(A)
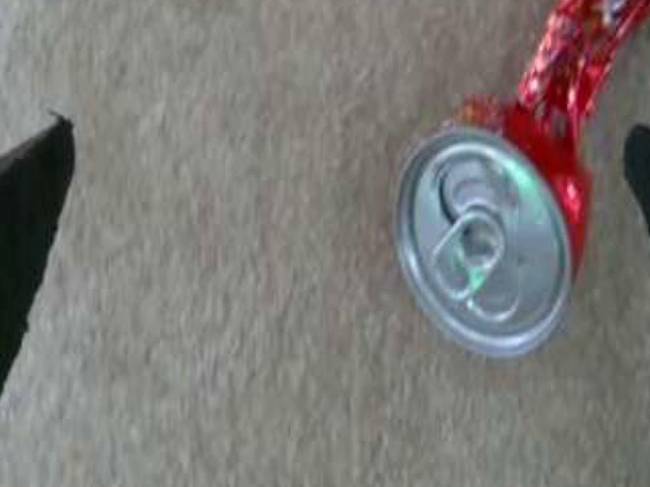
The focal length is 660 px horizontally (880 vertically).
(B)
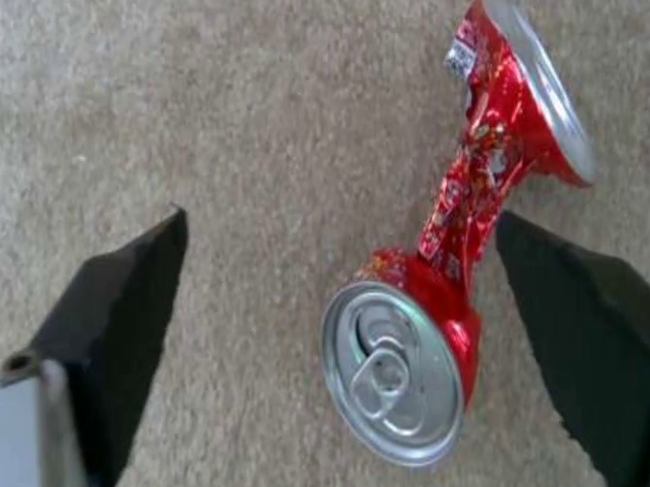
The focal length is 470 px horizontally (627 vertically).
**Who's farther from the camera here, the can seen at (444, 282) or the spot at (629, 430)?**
the can seen at (444, 282)

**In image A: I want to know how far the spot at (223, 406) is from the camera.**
239 mm from the camera.

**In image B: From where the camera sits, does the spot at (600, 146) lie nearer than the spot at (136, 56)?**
yep

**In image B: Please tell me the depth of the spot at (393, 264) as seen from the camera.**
It's 157 mm away.

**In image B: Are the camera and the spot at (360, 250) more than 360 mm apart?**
nope

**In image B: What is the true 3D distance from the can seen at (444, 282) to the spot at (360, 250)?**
About 43 mm, straight-line.

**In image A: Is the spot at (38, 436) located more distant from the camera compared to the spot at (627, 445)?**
yep

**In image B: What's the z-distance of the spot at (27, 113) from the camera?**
About 229 mm from the camera.

